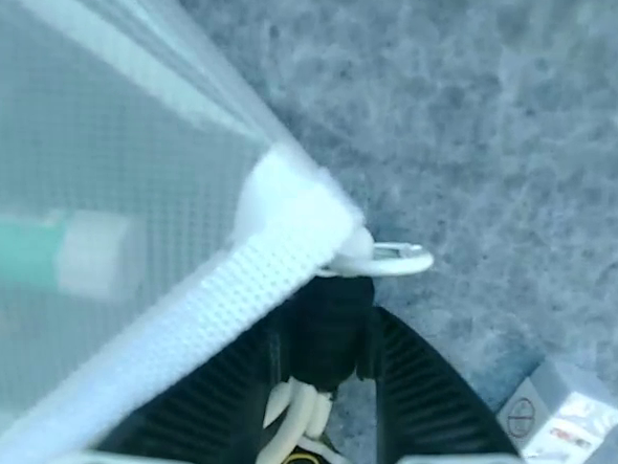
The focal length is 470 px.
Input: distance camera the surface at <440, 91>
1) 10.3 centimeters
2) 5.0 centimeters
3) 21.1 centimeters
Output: 1)
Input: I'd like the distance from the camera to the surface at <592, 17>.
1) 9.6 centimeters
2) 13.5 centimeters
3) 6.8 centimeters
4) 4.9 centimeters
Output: 1)
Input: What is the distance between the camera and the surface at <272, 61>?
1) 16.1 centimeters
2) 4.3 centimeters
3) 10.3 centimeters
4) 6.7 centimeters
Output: 3)
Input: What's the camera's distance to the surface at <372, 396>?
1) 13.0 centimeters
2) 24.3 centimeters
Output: 1)
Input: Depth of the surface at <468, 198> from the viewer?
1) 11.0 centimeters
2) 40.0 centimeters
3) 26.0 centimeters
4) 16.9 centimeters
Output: 1)
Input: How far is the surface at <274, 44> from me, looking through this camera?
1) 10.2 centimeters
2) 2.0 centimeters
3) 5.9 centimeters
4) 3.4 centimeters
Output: 1)
